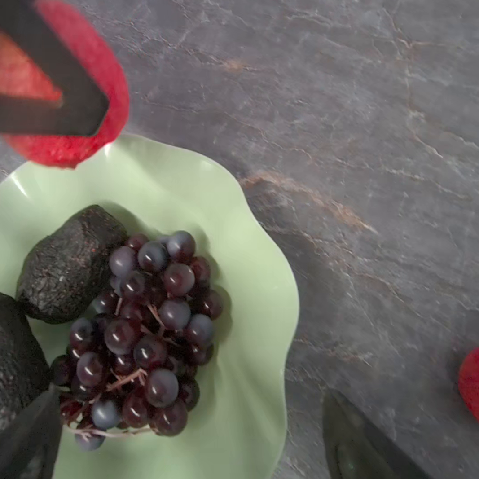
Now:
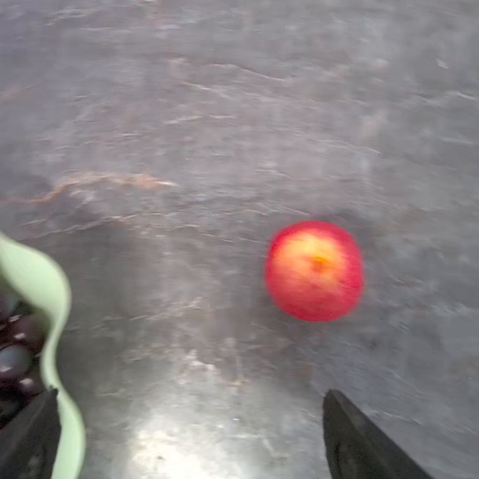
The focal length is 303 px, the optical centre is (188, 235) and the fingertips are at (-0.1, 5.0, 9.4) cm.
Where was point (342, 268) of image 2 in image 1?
out of view
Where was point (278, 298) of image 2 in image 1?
out of view
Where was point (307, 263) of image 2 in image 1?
out of view
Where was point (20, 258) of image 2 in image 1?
[251, 242]
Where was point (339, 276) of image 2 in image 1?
out of view
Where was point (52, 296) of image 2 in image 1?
[270, 294]
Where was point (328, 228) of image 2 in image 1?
out of view
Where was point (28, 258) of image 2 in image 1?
[266, 249]
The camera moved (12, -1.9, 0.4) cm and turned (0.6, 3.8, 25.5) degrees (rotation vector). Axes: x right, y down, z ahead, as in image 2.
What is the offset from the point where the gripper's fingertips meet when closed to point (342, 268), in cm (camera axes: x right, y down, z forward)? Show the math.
In image 1: out of view, so can't triangulate
Depth by eye: about 14.7 cm
Right of the camera = (x - centre x) * depth / focal length = (342 - 188) * 14.7 / 303 = 7.5 cm
Down from the camera = (y - centre y) * depth / focal length = (268 - 235) * 14.7 / 303 = 1.6 cm
From the fingertips = (right, down, depth) - fingertips = (7.5, 1.6, 14.7) - (-0.1, 5.0, 9.4) = (7.6, -3.4, 5.3) cm
Is that point where the fingertips would close? no
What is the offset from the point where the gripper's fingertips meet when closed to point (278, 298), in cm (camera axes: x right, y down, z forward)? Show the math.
In image 1: out of view, so can't triangulate
Depth by eye: about 16.7 cm
Right of the camera: about 4.9 cm
Down from the camera: about 3.2 cm
From the fingertips = (right, down, depth) - fingertips = (4.9, 3.2, 16.7) - (-0.1, 5.0, 9.4) = (5.0, -1.8, 7.3) cm
Is that point where the fingertips would close? no
